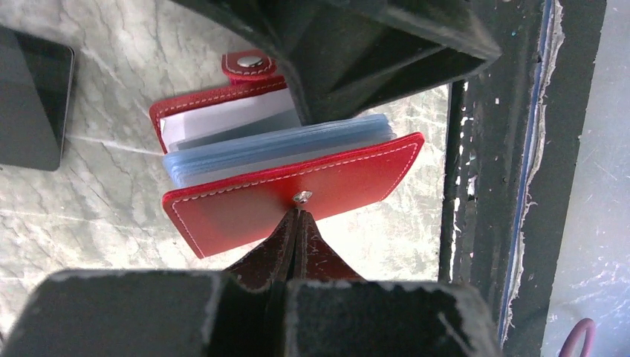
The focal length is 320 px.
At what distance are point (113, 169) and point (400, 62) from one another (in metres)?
0.140

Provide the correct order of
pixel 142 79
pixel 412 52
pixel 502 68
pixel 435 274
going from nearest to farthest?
pixel 412 52, pixel 142 79, pixel 502 68, pixel 435 274

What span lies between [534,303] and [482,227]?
0.117 meters

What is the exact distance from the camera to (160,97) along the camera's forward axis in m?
0.152

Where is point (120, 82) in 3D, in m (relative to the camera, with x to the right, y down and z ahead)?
(-0.088, -0.044, 0.145)

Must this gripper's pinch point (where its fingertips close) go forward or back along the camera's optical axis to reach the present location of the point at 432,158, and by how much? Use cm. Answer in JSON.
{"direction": "forward", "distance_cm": 6.5}

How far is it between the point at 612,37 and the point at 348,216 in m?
0.234

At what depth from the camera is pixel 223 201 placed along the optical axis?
0.116m

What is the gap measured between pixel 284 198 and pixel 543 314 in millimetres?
315

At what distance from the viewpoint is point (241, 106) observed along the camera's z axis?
0.509 feet

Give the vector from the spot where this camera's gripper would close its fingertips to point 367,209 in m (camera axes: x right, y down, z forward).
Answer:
(0.041, 0.001, 0.060)

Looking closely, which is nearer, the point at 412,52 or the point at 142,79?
the point at 412,52

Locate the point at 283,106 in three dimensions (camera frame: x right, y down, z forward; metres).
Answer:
(-0.015, -0.037, 0.161)

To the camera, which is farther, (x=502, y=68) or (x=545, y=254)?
(x=545, y=254)

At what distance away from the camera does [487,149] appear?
8.96 inches

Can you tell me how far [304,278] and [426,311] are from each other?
0.153ft

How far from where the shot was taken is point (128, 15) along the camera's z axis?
139 millimetres

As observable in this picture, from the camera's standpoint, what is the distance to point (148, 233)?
168mm

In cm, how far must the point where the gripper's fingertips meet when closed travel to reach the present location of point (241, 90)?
6.8

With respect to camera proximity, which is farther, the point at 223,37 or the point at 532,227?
the point at 532,227

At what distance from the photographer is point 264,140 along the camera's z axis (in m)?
0.126

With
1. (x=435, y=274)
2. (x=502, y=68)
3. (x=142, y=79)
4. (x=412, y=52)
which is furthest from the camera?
(x=435, y=274)

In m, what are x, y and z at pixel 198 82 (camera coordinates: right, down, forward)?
(-0.056, -0.048, 0.155)

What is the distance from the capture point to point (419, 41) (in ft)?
0.285

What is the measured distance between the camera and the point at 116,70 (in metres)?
0.143

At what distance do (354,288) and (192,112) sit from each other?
0.139 m

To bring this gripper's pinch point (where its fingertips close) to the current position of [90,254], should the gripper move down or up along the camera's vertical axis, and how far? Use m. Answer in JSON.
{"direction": "down", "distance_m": 0.020}
